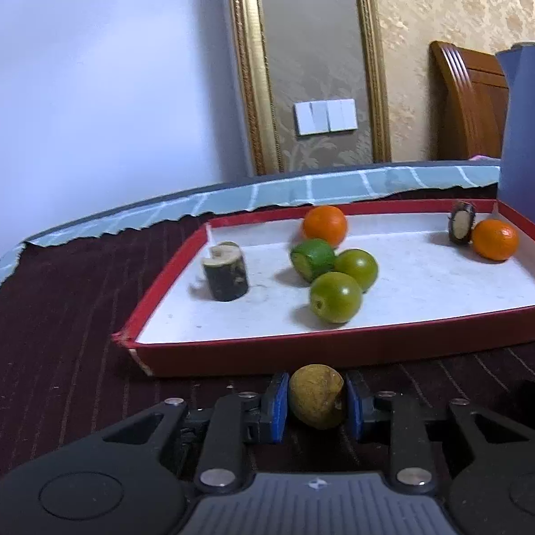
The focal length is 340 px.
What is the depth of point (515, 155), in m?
0.325
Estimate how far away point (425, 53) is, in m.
0.852
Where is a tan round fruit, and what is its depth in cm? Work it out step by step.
Location: (316, 385)
Endpoints: (314, 364), (317, 428)
Apparent size = √((317 - 314)² + (428 - 364)²) = 64 px
Real size ≈ 2.8 cm
Distance = focal length × real size / apparent size = 340 × 2.8 / 64 = 14.9 cm
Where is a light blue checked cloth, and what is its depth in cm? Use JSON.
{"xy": [365, 183], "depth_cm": 50.8}
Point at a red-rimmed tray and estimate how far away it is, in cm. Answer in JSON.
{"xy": [437, 300], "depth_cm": 23.3}
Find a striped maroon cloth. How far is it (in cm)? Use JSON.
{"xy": [45, 377], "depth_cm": 19.9}
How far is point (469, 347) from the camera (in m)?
0.181
